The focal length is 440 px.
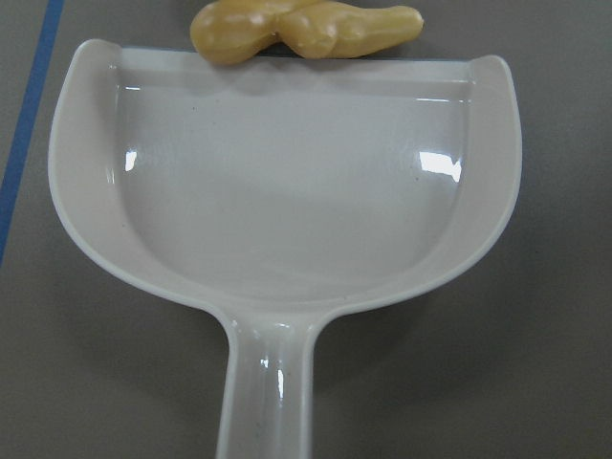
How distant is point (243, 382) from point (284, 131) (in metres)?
0.139

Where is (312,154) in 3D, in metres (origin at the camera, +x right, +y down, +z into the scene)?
(0.003, -0.044, 0.251)

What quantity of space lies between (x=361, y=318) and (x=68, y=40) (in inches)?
9.60

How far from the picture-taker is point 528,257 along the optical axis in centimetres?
23.7

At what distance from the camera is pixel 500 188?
220 millimetres

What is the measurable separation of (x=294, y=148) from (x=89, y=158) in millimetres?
108

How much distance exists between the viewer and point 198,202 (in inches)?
9.50

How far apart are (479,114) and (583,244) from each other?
0.297ft

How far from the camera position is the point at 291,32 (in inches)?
9.68

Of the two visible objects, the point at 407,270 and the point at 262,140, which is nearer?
the point at 407,270

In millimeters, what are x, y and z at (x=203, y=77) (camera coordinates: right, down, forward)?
(-60, -90, 261)

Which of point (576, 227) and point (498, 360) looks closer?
point (498, 360)

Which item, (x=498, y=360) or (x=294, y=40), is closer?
(x=498, y=360)

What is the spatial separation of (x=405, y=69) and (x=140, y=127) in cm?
15.8

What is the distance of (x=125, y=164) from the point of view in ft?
0.809

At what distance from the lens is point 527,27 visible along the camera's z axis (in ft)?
0.919

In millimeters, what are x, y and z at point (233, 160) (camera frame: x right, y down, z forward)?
(-41, -40, 249)

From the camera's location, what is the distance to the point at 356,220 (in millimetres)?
239

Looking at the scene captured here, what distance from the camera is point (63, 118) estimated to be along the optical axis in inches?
8.79

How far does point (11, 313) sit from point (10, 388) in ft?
0.121

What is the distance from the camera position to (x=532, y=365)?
0.724ft
